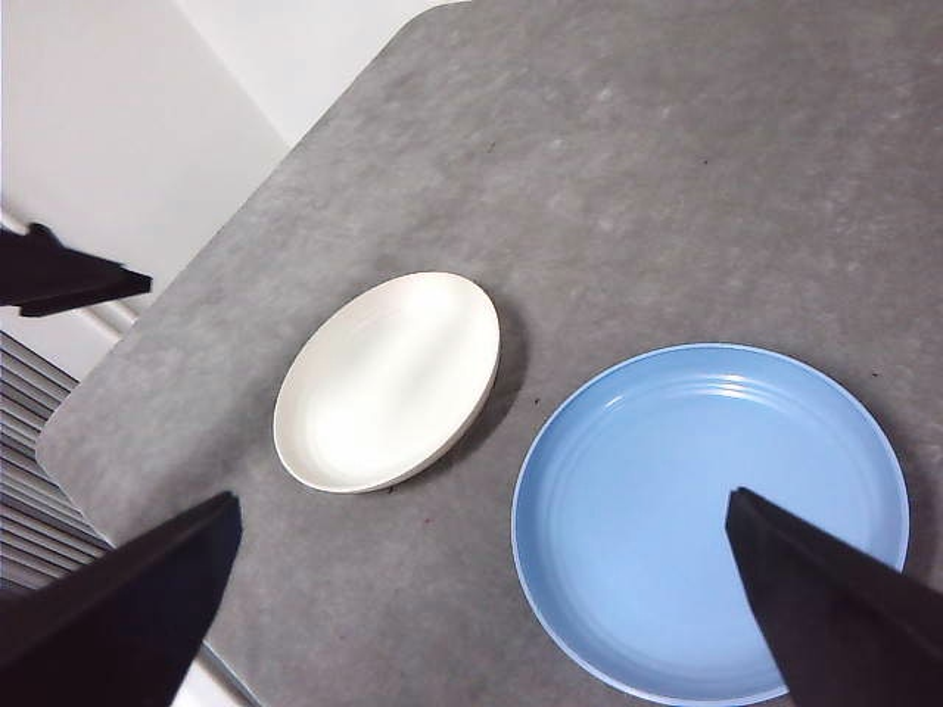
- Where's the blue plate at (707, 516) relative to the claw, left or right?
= right
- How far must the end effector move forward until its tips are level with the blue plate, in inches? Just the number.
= 7.9
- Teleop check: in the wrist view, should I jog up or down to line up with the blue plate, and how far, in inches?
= down by 5.6
